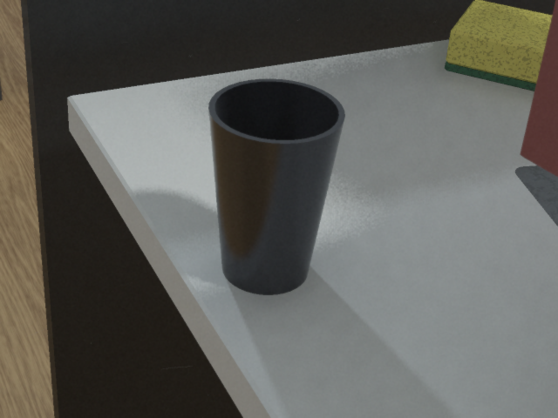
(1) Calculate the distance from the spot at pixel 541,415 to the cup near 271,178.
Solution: ~16.5 centimeters.
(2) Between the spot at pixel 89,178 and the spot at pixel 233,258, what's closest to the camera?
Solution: The spot at pixel 233,258.
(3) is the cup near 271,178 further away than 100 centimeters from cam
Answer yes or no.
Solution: No.
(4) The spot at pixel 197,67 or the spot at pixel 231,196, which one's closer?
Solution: The spot at pixel 231,196.
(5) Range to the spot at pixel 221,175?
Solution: ~48.2 centimeters.
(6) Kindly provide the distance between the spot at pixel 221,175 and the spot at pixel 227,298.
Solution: ~6.8 centimeters.
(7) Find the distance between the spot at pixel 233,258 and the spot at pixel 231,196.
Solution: ~4.0 centimeters.
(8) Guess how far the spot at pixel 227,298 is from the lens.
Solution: ~51.0 centimeters.
